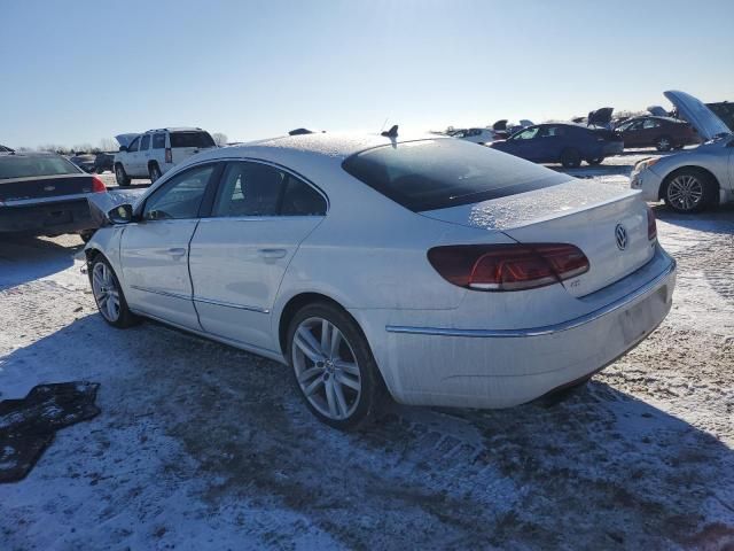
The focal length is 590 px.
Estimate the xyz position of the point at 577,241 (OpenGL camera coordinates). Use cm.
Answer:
(92, 15, -259)

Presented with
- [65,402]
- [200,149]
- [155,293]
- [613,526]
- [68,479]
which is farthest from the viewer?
[200,149]

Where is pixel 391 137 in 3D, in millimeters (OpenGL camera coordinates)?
(155, 871, -3736)

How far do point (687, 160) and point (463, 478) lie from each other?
775cm

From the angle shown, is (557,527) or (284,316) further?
(284,316)

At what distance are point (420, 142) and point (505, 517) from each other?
7.19 ft

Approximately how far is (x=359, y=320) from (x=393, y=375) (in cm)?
31

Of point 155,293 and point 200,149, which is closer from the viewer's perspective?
point 155,293

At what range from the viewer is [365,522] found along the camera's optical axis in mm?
2445

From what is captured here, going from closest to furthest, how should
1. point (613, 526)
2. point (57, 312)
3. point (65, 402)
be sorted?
1. point (613, 526)
2. point (65, 402)
3. point (57, 312)

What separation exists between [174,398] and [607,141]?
56.8 ft

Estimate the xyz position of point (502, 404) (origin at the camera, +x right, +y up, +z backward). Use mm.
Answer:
(590, -560, -2572)

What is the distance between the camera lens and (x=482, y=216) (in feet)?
8.75

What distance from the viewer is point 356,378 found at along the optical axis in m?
3.03

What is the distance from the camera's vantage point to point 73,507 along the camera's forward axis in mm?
2650

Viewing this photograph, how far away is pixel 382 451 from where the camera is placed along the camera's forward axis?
297cm

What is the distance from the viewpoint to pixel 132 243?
458cm

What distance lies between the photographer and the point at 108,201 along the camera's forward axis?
24.8 ft

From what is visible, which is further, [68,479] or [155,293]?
[155,293]

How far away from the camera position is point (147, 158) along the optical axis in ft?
67.1

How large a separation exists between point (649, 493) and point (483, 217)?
1.36 metres

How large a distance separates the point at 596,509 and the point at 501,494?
384 mm

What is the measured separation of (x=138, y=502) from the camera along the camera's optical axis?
8.73ft
